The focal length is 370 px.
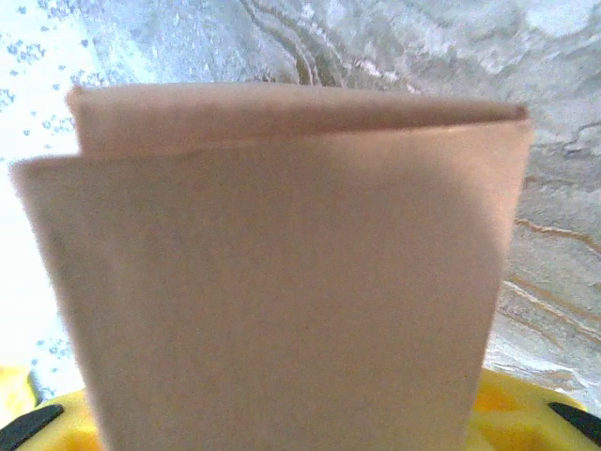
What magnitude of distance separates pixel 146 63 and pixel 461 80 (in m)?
0.331

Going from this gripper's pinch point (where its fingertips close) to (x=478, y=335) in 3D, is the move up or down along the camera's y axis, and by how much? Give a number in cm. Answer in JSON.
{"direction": "up", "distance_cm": 1.8}

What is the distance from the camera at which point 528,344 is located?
0.097m

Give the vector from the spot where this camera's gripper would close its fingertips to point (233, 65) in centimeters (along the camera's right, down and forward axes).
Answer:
(-3.6, -11.6, 9.1)

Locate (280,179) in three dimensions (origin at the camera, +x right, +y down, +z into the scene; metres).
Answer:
(-0.003, -0.006, 0.044)

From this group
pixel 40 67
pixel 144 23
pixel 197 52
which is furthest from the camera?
pixel 40 67

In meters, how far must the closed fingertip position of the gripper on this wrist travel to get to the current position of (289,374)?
0.046

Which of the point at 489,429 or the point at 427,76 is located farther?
the point at 427,76

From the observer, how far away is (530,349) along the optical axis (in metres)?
0.097

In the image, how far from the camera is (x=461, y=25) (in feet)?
0.263

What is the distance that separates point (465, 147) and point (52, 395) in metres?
0.774

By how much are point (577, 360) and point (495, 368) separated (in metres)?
0.027

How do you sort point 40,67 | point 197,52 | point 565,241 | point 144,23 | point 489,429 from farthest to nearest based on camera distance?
1. point 40,67
2. point 144,23
3. point 197,52
4. point 565,241
5. point 489,429

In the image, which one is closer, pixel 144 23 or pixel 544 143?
pixel 544 143

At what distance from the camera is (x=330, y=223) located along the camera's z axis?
4.7cm

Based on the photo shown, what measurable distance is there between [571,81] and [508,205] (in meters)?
0.033

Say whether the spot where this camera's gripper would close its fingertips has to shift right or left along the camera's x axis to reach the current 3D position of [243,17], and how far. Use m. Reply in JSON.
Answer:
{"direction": "left", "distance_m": 0.026}

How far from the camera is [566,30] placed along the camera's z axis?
0.213 ft

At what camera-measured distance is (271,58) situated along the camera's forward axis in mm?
151

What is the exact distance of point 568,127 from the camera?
70mm

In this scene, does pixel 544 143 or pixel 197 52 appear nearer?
pixel 544 143

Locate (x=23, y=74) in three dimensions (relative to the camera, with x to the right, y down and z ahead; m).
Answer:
(-0.436, -0.236, 0.568)

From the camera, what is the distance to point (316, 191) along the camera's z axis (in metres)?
0.046

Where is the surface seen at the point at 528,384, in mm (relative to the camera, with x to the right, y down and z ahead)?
(43, 30, 69)

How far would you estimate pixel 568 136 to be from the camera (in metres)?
0.071

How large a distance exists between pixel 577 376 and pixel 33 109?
0.728 m

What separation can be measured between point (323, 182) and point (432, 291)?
2.3 cm
